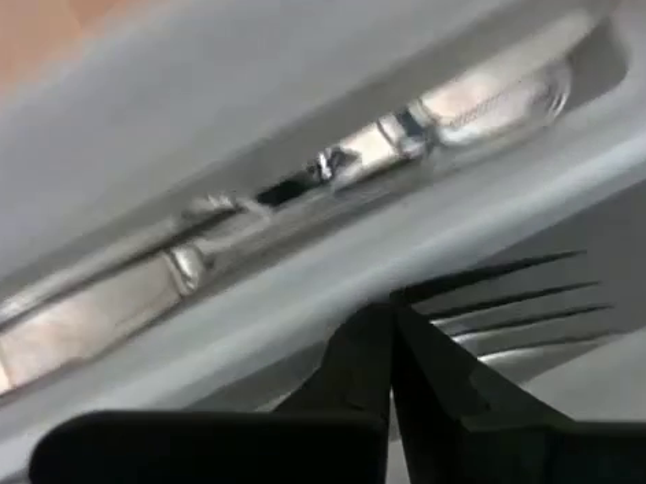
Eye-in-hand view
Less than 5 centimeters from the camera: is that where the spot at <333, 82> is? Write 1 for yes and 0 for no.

0

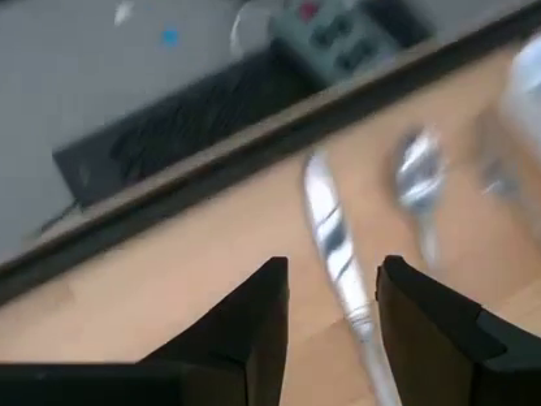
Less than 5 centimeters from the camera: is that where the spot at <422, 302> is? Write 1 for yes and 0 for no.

0

